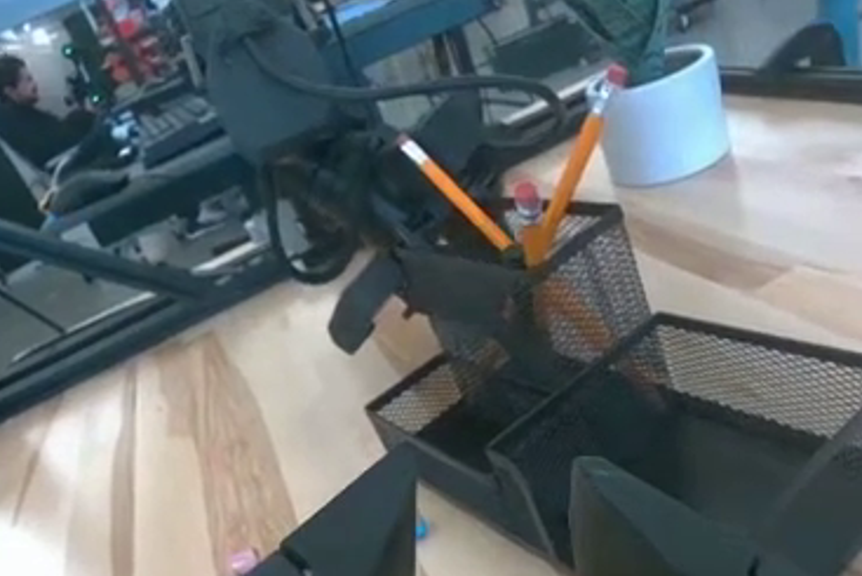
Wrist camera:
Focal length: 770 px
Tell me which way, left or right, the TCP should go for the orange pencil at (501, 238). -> right
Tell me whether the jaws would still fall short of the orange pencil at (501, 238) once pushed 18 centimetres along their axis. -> Yes.
